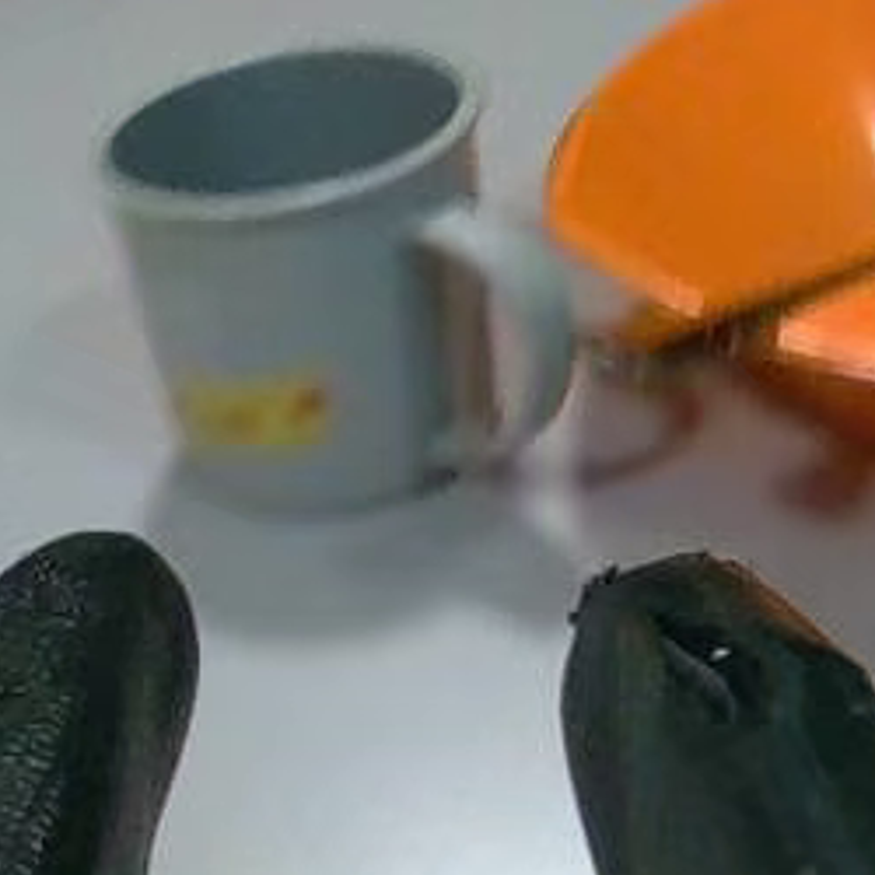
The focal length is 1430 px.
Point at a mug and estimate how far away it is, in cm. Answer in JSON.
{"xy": [306, 264], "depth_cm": 27.6}
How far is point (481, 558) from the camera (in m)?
0.303
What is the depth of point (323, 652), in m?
0.290
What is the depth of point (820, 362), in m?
0.255
